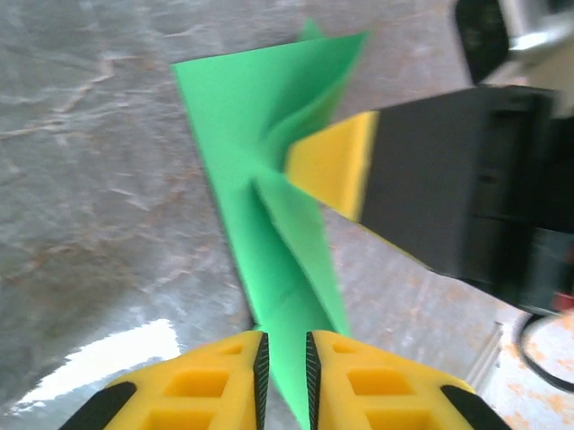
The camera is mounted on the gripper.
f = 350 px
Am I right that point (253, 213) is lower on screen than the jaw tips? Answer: No.
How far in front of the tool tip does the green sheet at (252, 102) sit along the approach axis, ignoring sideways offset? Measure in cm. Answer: Along where the gripper points, the separation between its tips and the green sheet at (252, 102) is 6.4 cm.
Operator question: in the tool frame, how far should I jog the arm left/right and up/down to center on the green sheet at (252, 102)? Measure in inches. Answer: The sideways and vertical offset from the gripper's axis to the green sheet at (252, 102) is 0.5 in to the left and 2.1 in up.
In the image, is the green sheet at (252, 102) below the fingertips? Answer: No.
